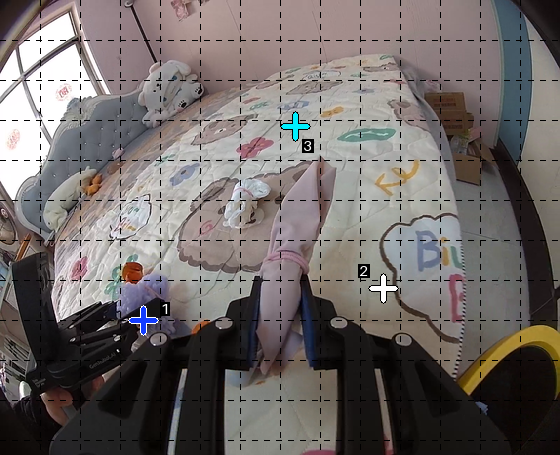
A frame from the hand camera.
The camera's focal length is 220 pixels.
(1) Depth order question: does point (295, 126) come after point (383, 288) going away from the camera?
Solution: Yes
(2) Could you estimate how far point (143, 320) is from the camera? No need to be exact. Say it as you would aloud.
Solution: Fifteen centimetres
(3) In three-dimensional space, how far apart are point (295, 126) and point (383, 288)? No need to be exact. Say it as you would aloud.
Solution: Forty-one centimetres
